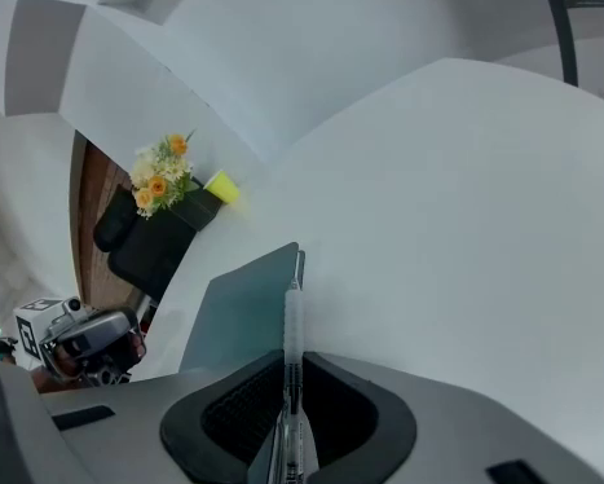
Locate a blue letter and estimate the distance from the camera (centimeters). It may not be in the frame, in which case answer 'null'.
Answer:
null
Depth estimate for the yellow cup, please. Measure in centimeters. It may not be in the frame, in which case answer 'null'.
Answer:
47.4
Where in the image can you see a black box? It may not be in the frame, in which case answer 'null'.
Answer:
column 158, row 251
